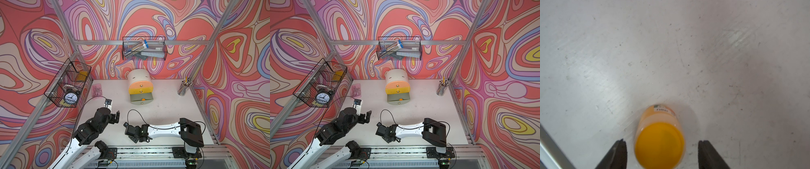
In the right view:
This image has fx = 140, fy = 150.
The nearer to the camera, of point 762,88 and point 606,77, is point 606,77.
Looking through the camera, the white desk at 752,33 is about 5.0 in away.
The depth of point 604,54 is 4.3 in.
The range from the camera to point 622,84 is 4.5 in.
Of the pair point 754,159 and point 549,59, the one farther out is point 754,159.
